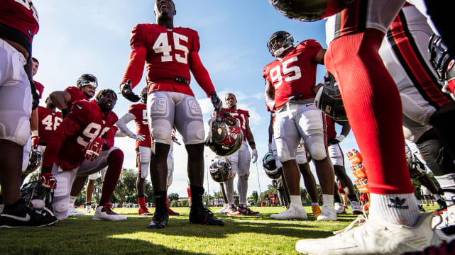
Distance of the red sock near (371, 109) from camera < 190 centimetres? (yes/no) Yes
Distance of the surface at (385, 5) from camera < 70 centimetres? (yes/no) No
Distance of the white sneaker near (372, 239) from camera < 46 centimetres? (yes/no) No
